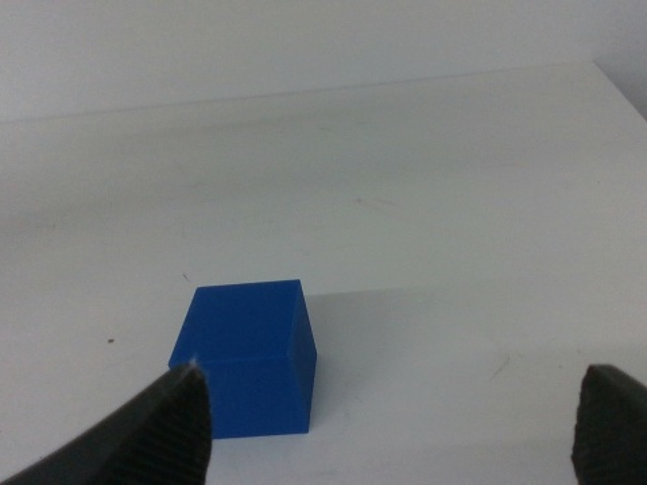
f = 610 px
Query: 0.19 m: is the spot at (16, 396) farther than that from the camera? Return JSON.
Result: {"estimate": true}
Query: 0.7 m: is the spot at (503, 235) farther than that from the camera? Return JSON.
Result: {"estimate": false}
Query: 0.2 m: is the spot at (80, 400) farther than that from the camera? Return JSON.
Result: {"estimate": true}
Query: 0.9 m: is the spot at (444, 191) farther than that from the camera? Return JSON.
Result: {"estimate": false}
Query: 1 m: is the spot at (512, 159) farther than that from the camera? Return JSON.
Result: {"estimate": false}
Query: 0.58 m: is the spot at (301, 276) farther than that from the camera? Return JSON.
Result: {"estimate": false}
